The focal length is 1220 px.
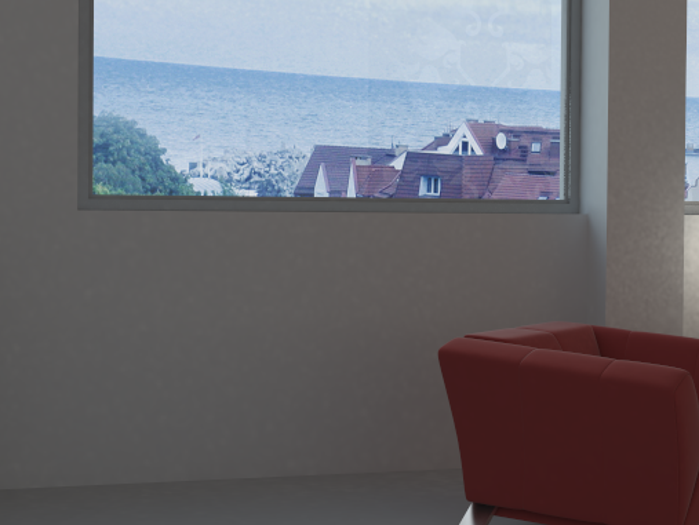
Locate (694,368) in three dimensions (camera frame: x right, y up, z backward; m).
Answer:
(1.38, -0.42, -4.91)

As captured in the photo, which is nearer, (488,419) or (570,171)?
(488,419)

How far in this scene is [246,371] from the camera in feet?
18.1

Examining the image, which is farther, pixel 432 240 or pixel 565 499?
pixel 432 240

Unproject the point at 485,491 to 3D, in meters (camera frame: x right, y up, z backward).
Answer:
(0.50, -0.83, -4.47)

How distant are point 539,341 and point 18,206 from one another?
2.27m

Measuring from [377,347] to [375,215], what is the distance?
61cm

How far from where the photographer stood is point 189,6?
18.0 ft

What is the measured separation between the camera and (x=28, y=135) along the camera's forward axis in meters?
5.22

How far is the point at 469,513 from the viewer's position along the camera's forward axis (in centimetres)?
451

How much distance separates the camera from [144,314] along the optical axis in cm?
538

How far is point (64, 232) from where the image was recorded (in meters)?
5.28

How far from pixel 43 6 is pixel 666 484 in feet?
10.5

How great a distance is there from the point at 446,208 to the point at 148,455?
1787 mm

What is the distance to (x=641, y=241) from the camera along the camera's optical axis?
226 inches

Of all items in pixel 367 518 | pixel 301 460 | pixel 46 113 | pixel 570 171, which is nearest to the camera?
pixel 367 518

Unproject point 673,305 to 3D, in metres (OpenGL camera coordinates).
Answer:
(1.53, -0.20, -5.79)

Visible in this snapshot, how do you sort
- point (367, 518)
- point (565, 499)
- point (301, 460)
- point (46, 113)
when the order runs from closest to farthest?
point (565, 499) → point (367, 518) → point (46, 113) → point (301, 460)

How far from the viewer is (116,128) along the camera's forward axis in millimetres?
5439

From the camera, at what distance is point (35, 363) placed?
208 inches

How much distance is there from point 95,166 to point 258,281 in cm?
89

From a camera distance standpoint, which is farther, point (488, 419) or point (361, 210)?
point (361, 210)

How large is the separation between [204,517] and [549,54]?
9.10 ft
